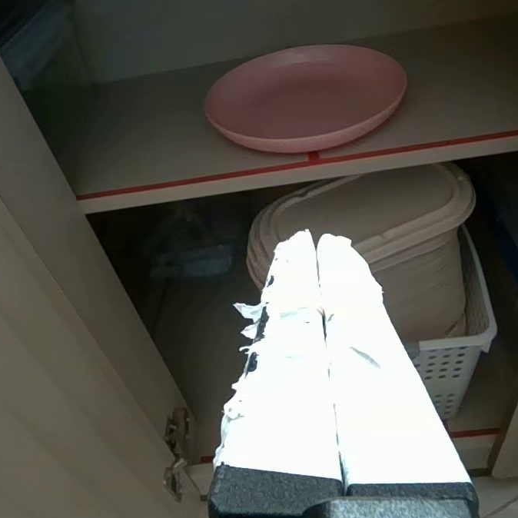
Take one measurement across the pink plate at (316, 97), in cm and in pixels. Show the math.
Physical size ≈ 19.5 cm
Edges: (205, 110), (405, 88)
Apparent size = √((405 - 205)² + (110 - 88)²) = 201 px
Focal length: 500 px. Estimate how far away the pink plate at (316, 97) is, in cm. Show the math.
Distance = focal length × physical size / apparent size = 500 × 19.5 / 201 = 48.5 cm
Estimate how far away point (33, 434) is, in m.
0.353
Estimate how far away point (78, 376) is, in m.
0.419
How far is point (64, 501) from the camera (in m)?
0.381
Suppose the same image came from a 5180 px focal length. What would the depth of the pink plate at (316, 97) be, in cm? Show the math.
Distance = focal length × physical size / apparent size = 5180 × 19.5 / 201 = 502.5 cm
